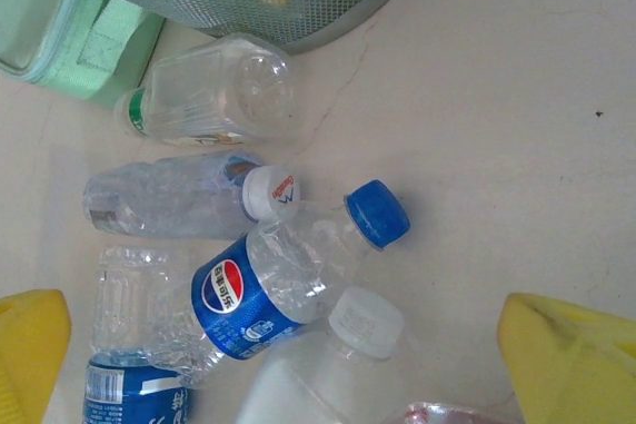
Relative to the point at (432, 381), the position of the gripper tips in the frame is higher.
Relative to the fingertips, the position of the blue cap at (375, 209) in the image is higher.
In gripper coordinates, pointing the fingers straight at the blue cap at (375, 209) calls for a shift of 4.3 centimeters right and 4.1 centimeters down.
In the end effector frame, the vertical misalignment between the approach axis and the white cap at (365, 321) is 7.5 centimeters down.
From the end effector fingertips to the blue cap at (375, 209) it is 11.8 centimeters.
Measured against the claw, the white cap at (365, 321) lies right.
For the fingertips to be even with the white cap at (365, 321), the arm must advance 6.7 centimeters.
